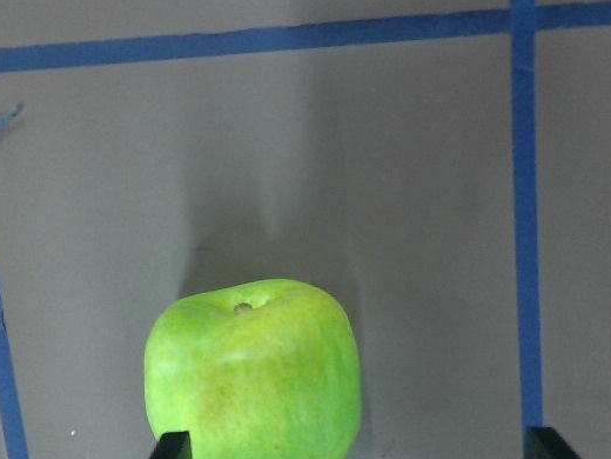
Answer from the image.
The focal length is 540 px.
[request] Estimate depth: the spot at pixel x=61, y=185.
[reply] About 233 mm.
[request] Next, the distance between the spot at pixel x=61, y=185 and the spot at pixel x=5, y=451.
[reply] I get 127 mm.
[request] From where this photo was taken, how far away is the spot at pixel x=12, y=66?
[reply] About 226 mm.
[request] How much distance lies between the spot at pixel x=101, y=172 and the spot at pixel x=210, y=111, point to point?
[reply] 53 mm
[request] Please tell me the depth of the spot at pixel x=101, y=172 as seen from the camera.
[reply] Depth: 232 mm.
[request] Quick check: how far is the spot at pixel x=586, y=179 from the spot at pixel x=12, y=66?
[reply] Straight line: 244 mm.
